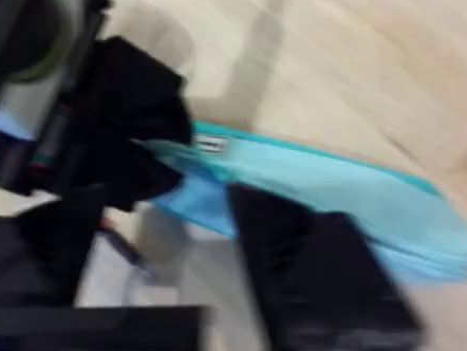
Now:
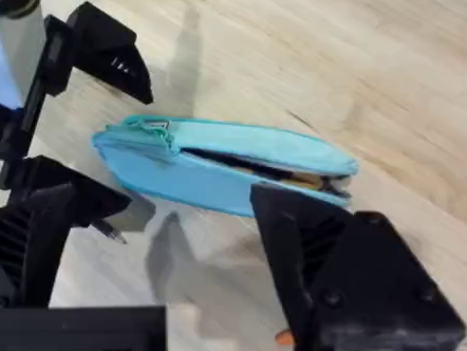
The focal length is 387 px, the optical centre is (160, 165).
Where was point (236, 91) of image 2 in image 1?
[319, 100]
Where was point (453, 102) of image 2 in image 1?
out of view
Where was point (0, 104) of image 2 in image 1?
[12, 129]
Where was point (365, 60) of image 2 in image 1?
out of view
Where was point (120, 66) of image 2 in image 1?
moved
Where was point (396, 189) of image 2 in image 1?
out of view
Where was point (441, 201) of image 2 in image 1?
out of view
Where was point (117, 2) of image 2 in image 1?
out of view
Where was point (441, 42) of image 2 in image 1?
out of view
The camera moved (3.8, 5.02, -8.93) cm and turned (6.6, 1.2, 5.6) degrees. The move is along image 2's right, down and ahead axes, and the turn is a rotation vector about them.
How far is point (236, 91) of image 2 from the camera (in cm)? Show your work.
Same point in image 1: (319, 100)
Lens distortion: small
With the camera's turn undone = (319, 100) rotated by (-6.6, -1.2, -5.6) degrees = (303, 131)
Shift in x = 303 - 236 = 67 px
Pixels from centre = 303 - 160 = 143 px
Depth = (focal length · move right - pixels from centre · move ahead) / shift = (387 · 3.8 - 143 · (-8.93)) / 67 = (1470.6 - (-1276.99)) / 67 = 2747.59 / 67 = 41.0 cm
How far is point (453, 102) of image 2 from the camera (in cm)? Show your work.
Same point in image 1: out of view, so can't triangulate
Estimated depth ≈ 36.2 cm
